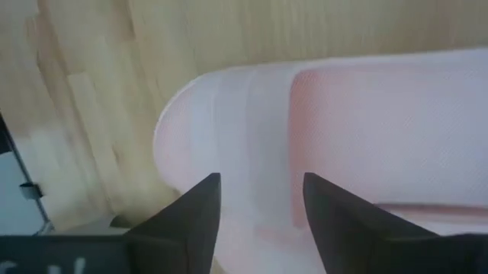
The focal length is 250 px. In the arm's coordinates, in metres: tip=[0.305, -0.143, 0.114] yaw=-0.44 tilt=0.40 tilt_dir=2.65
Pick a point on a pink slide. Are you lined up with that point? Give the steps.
Pink slide: pixel (335, 144)
Where the gripper would land: (309, 116)
Gap right in the image ≈ 0.025 m
Gap up in the image ≈ -0.001 m
Image right, in the arm's axes = (cos(yaw), sin(yaw)) = (cos(-0.44), sin(-0.44)) = (0.905, -0.426)
Image up, in the arm's axes = (-sin(yaw), cos(yaw)) = (0.426, 0.905)
Move = gap right · image right + gap up · image up = 0.025 · (0.905, -0.426) + (-0.001) · (0.426, 0.905) = (0.022, -0.012) m
Goal = tip + move = (0.305, -0.143) + (0.022, -0.012) = (0.327, -0.155) m
Length of the move = √(0.022² + (-0.012)²) = 0.025 m
Lined up (within 0.02 m)? 0.025 ≥ 0.02, so no
